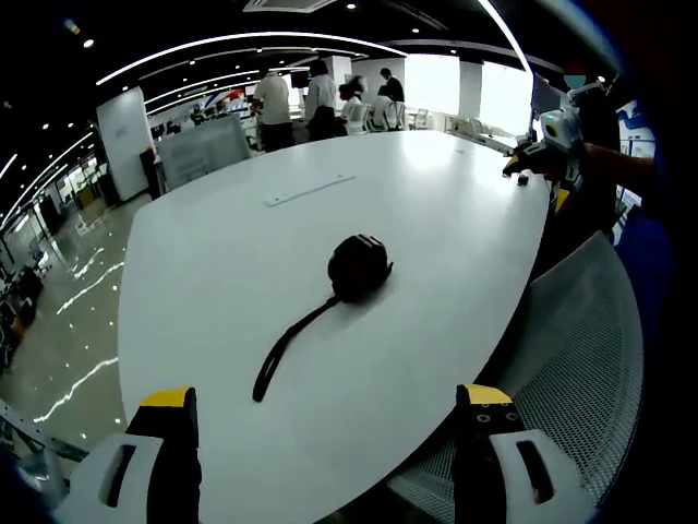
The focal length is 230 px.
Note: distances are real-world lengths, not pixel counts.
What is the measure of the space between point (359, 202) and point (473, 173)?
616 mm

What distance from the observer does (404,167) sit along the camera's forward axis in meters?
0.763

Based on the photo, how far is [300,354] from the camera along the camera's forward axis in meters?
0.279

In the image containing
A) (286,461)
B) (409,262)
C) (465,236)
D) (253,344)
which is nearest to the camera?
(286,461)

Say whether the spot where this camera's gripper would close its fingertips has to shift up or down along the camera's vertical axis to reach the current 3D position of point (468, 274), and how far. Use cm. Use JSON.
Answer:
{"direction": "up", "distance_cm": 6.1}

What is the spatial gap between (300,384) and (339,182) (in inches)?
22.62

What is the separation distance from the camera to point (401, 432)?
20.2 cm

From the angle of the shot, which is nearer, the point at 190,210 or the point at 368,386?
the point at 368,386

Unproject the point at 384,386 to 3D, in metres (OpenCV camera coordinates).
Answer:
(0.056, 0.128, 0.243)

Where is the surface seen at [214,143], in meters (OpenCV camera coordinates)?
(-0.608, -0.662, 0.910)

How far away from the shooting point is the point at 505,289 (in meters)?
0.333

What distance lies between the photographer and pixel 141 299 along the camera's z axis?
349mm

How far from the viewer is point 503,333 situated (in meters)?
0.274

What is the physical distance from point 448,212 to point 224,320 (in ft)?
1.798

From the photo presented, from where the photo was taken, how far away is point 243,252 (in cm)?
43.1

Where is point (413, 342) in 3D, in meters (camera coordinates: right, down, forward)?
(0.102, 0.087, 0.283)

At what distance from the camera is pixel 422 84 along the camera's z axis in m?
3.913

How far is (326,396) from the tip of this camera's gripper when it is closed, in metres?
0.147

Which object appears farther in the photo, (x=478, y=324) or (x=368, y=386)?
(x=478, y=324)

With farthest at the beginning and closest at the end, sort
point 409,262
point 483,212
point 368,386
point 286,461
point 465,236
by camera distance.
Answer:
1. point 483,212
2. point 465,236
3. point 409,262
4. point 368,386
5. point 286,461

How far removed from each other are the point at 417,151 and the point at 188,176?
1.121m

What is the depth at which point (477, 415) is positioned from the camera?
0.068 metres

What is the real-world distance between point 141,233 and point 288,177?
537 millimetres

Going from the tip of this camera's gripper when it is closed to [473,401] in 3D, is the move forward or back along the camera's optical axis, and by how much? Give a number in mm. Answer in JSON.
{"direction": "back", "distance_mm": 36}

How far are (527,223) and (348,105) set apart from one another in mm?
3589

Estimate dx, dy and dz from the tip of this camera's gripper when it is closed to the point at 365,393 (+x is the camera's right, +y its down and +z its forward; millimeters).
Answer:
(31, 75, 124)

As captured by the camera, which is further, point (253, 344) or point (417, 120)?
point (417, 120)
